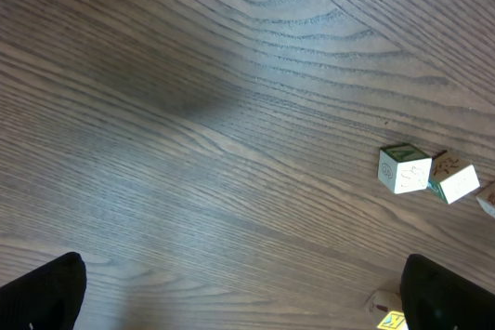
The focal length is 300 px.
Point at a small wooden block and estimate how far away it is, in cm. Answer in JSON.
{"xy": [453, 182], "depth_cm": 26.0}
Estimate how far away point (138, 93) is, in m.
0.23
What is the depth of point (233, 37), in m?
0.22
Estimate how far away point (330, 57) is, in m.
0.23
